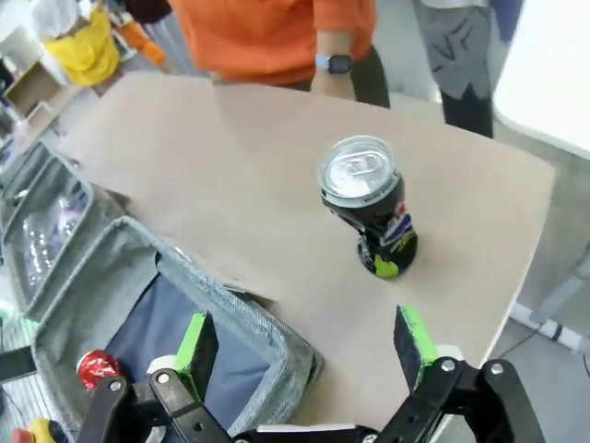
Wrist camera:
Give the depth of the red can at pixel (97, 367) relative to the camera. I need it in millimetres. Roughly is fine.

296

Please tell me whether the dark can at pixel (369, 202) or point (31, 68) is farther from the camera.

point (31, 68)

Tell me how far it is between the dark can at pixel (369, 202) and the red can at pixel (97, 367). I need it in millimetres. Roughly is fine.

324

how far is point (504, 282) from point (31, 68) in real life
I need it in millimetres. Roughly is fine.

2882

